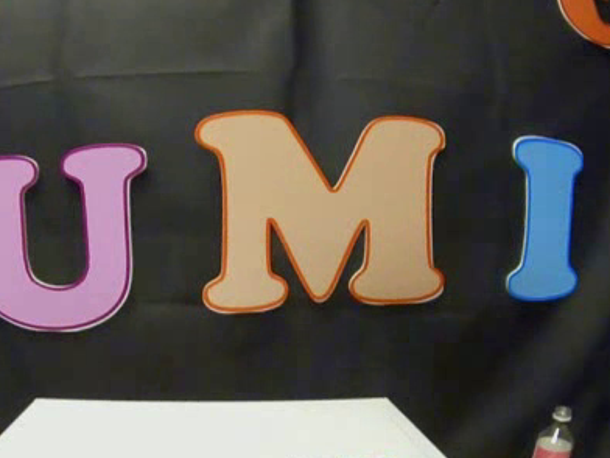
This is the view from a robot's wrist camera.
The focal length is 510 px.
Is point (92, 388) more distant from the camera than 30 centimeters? Yes.
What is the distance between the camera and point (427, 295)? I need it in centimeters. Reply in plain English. It's about 71.4 centimeters away.
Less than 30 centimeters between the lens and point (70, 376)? No.
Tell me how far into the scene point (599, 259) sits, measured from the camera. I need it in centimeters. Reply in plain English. Point (599, 259) sits about 74.2 centimeters away.
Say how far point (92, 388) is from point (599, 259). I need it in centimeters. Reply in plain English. I'd say 84.9 centimeters.
